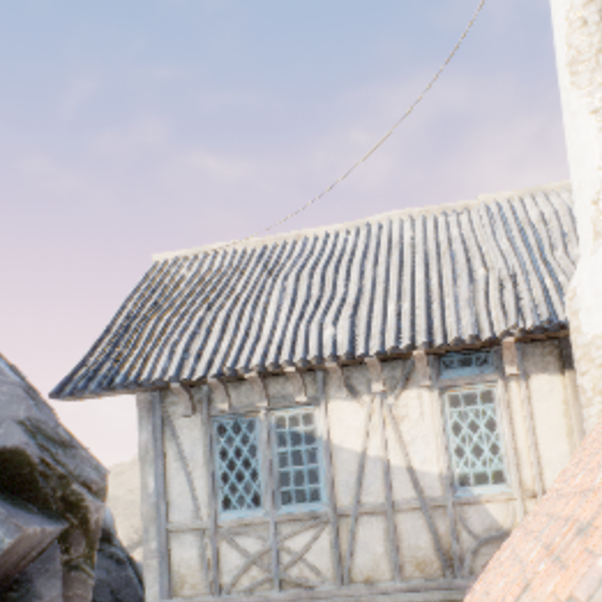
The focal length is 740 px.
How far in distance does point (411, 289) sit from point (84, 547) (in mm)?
5318

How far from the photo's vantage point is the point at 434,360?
29.9 ft

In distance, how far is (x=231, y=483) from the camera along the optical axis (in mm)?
9387

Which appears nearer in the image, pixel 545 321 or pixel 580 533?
pixel 580 533

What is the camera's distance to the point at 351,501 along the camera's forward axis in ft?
29.4

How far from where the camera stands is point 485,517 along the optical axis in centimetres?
851

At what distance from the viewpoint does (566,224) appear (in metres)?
10.8

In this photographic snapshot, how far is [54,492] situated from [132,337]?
434 centimetres

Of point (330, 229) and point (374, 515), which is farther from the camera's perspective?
point (330, 229)

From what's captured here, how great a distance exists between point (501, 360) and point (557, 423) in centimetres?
98

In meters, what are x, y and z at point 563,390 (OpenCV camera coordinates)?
(3.17, 1.11, 8.67)

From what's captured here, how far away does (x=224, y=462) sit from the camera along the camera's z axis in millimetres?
9481

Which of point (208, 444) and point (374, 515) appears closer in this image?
point (374, 515)

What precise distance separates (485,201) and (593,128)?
4086 millimetres

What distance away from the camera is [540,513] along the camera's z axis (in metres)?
6.07

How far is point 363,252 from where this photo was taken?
1170 centimetres

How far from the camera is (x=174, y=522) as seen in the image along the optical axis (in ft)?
31.0

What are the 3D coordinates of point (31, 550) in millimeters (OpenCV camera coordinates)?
(-2259, 2119, 6151)

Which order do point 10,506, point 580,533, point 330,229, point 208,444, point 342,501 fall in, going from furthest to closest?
1. point 330,229
2. point 208,444
3. point 342,501
4. point 10,506
5. point 580,533

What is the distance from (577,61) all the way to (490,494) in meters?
5.18

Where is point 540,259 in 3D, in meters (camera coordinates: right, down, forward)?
(3.25, -0.52, 9.90)

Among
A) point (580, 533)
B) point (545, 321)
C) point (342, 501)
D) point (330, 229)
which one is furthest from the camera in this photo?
point (330, 229)

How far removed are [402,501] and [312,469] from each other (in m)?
1.20
